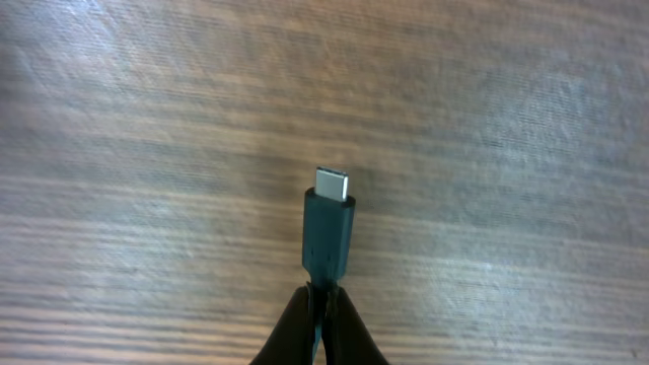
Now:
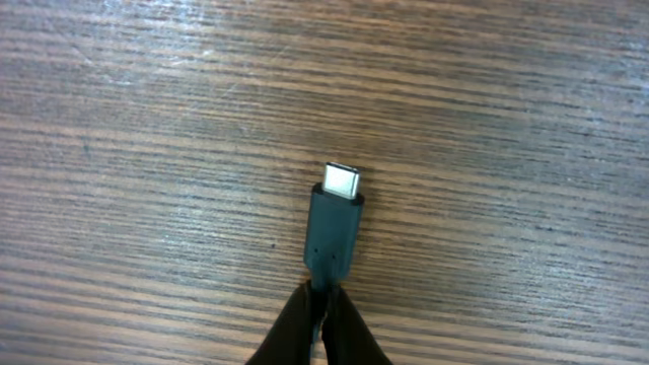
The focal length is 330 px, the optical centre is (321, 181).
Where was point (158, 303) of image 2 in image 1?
[28, 330]
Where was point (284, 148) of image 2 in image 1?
[135, 185]
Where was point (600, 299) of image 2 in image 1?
[412, 300]
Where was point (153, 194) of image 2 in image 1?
[17, 226]
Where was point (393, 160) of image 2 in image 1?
[228, 194]
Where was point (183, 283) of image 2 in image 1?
[52, 308]
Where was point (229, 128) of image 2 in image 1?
[86, 169]
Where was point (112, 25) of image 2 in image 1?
out of view
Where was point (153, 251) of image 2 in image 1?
[20, 279]
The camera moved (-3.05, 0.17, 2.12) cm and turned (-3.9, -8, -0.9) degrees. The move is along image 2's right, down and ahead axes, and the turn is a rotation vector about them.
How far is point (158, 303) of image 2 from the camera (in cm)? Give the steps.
Match in image 1: (28, 330)
Lens distortion: small
Without the rotation = (28, 330) rotated by (3.9, 8, 0.9) degrees = (106, 287)
Shift in x = 106 − 158 = -52 px
Pixels from centre = 106 − 321 = -215 px
Depth = (focal length × move right − pixels from centre × move ahead) / shift = (330 × (-3.05) − (-215) × 2.12) / (-52) = (-1006.5 − (-455.8)) / (-52) = -550.7 / (-52) = 10.6 cm
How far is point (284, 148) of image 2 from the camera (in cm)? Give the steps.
Match in image 1: (135, 185)
Lens distortion: small
Without the rotation = (135, 185) rotated by (3.9, 8, 0.9) degrees = (192, 161)
Shift in x = 192 − 284 = -92 px
Pixels from centre = 192 − 321 = -129 px
Depth = (focal length × move right − pixels from centre × move ahead) / shift = (330 × (-3.05) − (-129) × 2.12) / (-92) = (-1006.5 − (-273.48)) / (-92) = -733.02 / (-92) = 8.0 cm
